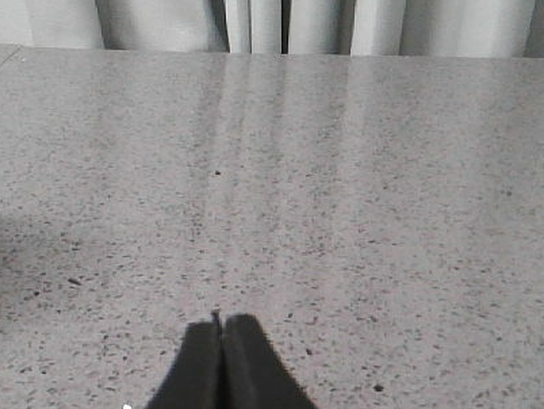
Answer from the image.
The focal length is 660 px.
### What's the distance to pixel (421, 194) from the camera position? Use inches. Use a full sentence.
In this image, the depth of pixel (421, 194) is roughly 14.0 in.

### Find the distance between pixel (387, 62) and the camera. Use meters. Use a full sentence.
The camera is separated from pixel (387, 62) by 0.576 m.

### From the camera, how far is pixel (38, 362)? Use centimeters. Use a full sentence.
Relative to the camera, pixel (38, 362) sits at a depth of 22.3 cm.

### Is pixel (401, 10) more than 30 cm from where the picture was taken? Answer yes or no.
yes

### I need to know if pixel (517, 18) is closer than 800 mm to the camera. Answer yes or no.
yes

